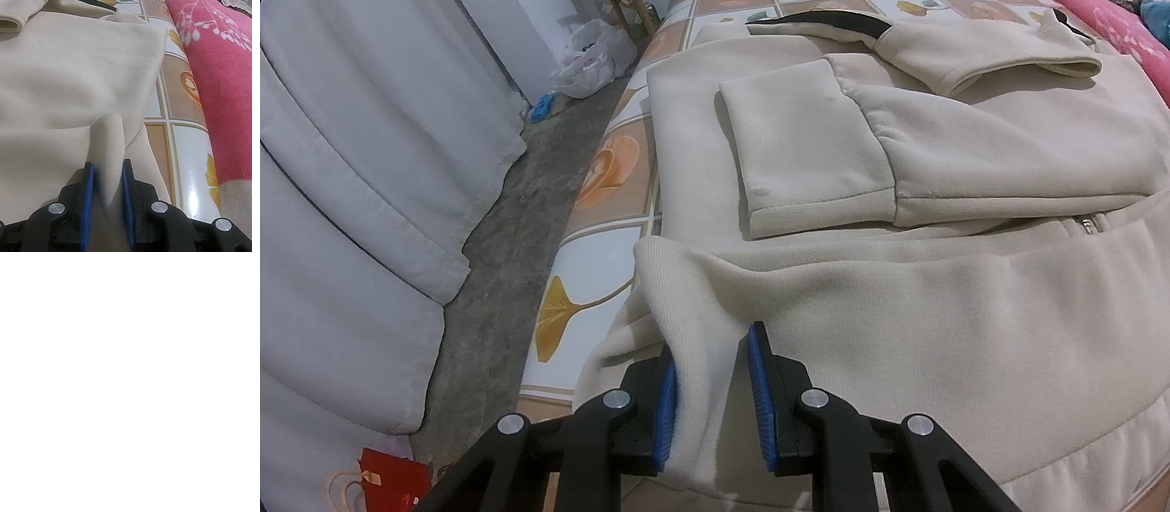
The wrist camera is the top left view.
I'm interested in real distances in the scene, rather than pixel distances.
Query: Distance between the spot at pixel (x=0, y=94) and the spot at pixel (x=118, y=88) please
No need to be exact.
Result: about 0.09 metres
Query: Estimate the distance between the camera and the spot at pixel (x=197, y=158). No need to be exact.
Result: about 0.16 metres
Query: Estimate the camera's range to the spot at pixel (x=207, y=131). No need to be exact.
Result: about 0.19 metres
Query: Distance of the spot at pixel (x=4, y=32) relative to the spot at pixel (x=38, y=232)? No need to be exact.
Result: about 0.19 metres
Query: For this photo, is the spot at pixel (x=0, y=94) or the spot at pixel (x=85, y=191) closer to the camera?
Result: the spot at pixel (x=85, y=191)
